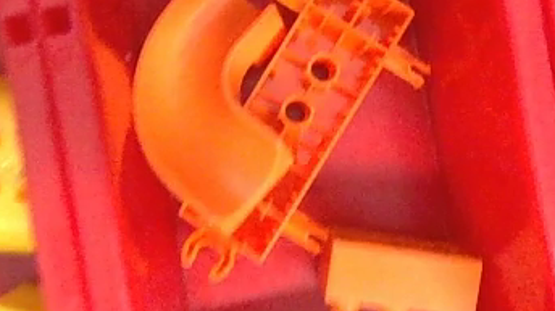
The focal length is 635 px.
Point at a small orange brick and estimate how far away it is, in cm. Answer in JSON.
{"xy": [404, 279], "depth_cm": 19.7}
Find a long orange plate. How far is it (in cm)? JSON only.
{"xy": [325, 83], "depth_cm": 20.5}
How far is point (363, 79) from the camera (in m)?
0.208
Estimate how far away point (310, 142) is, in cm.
20.7
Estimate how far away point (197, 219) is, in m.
0.206
